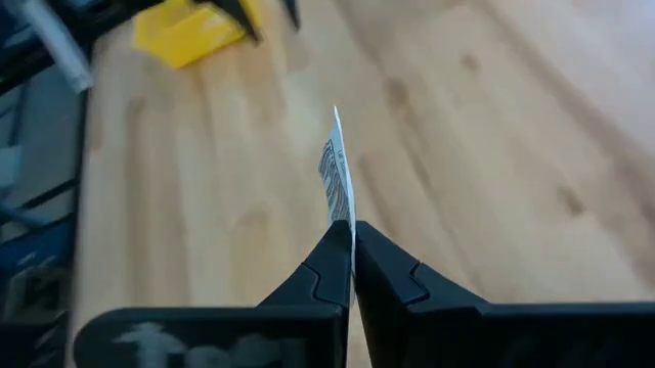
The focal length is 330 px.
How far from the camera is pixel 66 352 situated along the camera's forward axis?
1.027ft

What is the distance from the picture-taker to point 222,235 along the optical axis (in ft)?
1.01

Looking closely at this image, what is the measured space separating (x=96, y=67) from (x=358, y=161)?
0.46 meters

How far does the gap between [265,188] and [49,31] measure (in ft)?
1.41

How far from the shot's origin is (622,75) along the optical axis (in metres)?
0.25

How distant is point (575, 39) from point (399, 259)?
0.984 ft

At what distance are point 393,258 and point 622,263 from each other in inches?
8.25

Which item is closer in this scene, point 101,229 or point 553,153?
point 553,153

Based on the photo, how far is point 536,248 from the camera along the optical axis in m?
0.22

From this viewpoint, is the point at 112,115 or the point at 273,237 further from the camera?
the point at 112,115

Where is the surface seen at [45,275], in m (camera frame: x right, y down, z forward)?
(-0.273, 0.090, 0.322)

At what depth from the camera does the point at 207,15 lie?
36.6 cm

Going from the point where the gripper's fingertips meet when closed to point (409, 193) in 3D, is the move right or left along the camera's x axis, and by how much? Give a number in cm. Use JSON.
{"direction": "right", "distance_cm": 5.5}

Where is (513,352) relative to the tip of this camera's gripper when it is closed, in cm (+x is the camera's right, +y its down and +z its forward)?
(0.9, 0.0, -7.4)

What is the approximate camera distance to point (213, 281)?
29.2 cm

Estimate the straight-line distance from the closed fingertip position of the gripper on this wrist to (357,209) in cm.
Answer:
16.6

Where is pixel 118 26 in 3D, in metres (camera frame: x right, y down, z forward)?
(-0.338, -0.254, 0.536)

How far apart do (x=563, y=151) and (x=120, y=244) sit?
16.09 inches

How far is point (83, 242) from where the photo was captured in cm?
36.3

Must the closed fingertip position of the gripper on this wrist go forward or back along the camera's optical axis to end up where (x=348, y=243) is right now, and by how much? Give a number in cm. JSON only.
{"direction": "back", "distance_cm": 2.2}

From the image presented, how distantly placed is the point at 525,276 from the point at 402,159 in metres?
0.12

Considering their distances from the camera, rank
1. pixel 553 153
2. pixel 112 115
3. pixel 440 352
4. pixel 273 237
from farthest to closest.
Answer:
pixel 112 115
pixel 273 237
pixel 553 153
pixel 440 352

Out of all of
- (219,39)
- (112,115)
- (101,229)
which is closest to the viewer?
(101,229)

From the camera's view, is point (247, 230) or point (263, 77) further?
point (263, 77)

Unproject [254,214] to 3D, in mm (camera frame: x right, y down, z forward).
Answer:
(-66, 29, 305)

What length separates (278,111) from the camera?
34.5 cm

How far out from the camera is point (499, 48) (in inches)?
11.37
